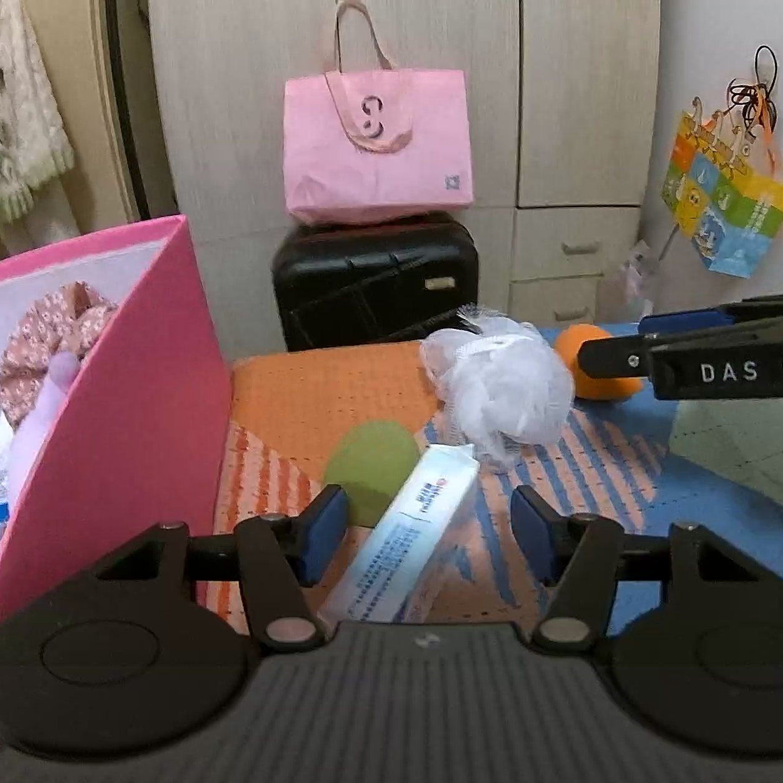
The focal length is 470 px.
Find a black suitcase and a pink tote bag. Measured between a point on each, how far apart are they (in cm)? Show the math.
Black suitcase: pixel (396, 281), depth ≈ 75.6 cm
Pink tote bag: pixel (375, 145), depth ≈ 70.6 cm
Gap across the image ≈ 23.3 cm
Depth gap = 75.6 − 70.6 = 5.0 cm
Straight-line distance = √(gap across the image² + depth gap²) = √(23.3² + 5.0²) = 23.8 cm
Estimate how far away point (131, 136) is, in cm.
51.6
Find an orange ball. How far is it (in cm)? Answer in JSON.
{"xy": [566, 343], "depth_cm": 24.4}
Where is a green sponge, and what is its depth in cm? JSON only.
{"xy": [375, 455], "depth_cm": 18.0}
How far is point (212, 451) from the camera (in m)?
0.21
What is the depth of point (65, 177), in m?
0.76
